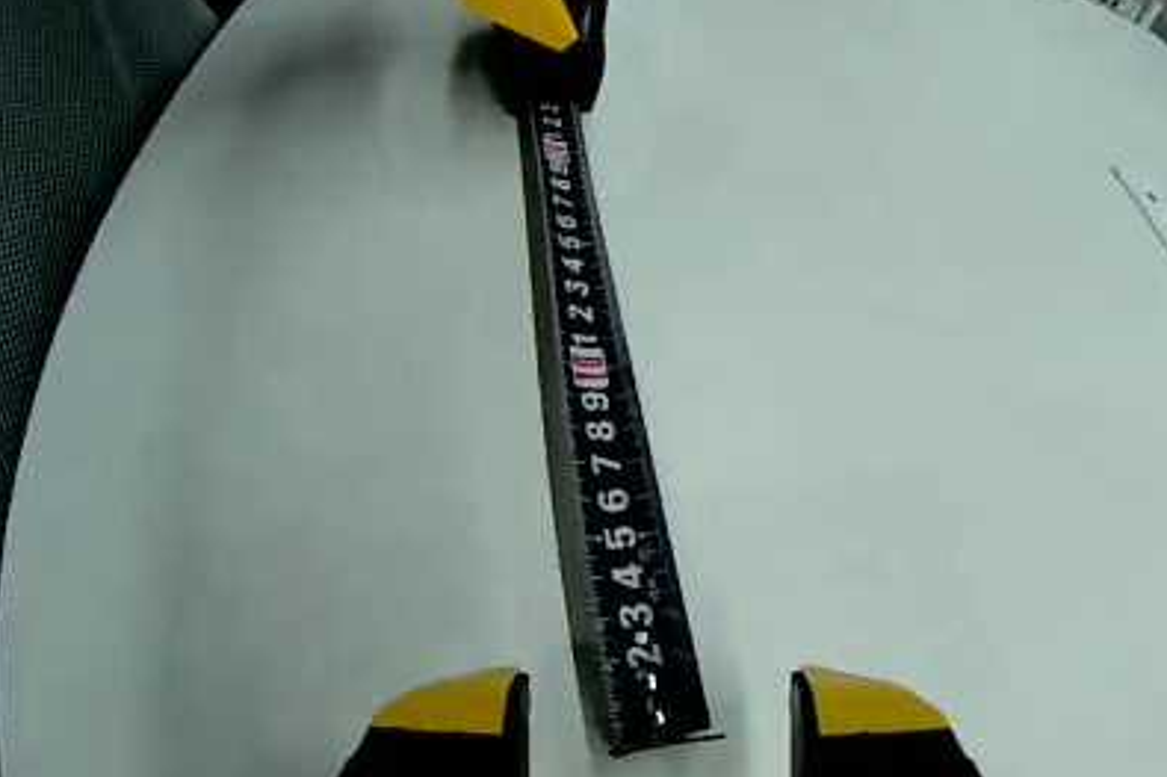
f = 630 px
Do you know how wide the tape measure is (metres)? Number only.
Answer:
0.026
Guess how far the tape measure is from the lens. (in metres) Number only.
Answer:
0.133
